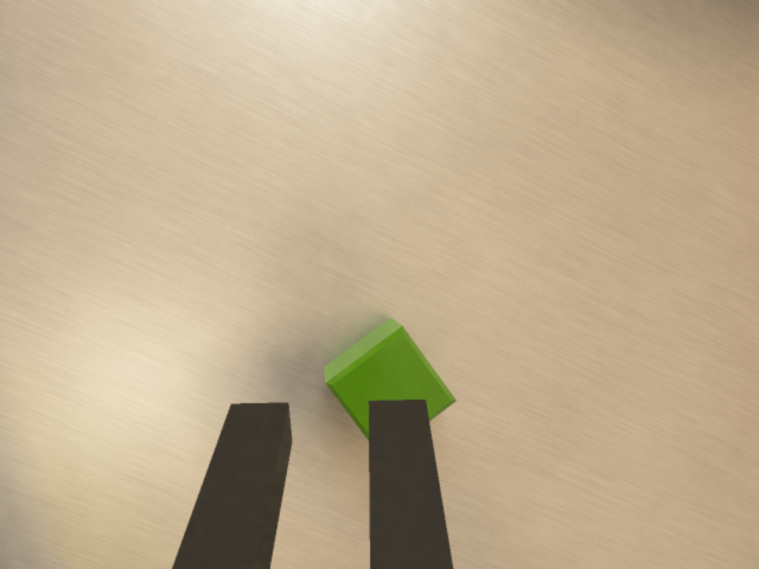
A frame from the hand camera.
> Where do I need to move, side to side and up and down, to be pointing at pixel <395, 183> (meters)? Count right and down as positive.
(0.019, -0.034)
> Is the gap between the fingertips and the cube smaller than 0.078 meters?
yes
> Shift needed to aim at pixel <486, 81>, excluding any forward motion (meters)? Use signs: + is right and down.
(0.053, -0.067)
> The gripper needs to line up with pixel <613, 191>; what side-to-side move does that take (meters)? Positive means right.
0.101
